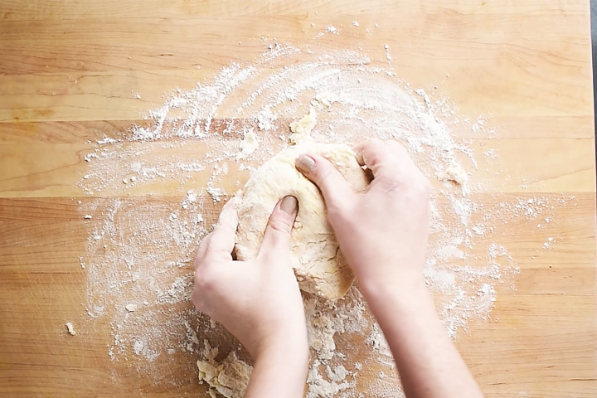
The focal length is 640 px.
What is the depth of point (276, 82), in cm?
62.0
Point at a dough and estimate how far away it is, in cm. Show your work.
Position in the image: (308, 222)
Opposite edges: (285, 149), (315, 293)
Apparent span = √((315 - 285)² + (293 - 149)²) = 147 px
True span ≈ 13.2 cm
Depth = focal length · true span / apparent span = 640 · 13.2 / 147 = 57.5 cm
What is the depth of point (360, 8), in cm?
61.6
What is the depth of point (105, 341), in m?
0.623
